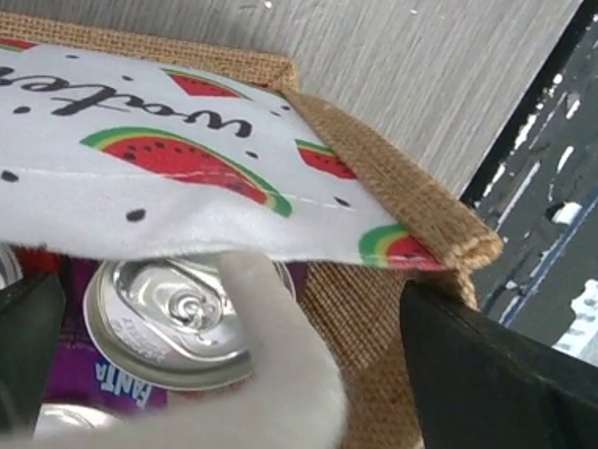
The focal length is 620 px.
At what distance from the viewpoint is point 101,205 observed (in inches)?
4.39

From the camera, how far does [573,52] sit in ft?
0.94

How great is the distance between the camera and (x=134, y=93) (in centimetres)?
16.6

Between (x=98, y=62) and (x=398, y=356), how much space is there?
4.94 inches

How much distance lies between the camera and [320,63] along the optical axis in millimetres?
255

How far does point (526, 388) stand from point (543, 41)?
22.7cm

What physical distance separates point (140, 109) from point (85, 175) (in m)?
0.05

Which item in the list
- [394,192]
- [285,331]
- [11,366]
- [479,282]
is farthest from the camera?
[479,282]

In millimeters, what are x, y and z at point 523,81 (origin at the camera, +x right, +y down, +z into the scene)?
(100, -64, 286)

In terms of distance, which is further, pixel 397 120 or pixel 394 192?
pixel 397 120

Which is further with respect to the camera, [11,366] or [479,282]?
[479,282]

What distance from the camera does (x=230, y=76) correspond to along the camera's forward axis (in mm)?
242

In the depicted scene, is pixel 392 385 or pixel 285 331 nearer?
pixel 285 331

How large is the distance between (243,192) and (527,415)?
6.8 cm

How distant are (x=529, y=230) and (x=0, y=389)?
11.20 inches

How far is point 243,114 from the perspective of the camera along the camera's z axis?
182 mm

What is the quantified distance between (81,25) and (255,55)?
0.222 feet

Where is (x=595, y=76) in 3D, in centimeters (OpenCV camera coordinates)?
(13.5, -6.8, 29.4)

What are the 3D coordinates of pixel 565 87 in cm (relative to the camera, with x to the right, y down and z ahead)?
(12.2, -6.3, 29.3)

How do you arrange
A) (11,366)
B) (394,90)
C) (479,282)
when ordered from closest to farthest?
(11,366) < (394,90) < (479,282)

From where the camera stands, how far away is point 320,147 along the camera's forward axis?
17.4 cm

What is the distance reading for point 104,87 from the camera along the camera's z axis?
16.4cm

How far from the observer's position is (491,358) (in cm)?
10.1
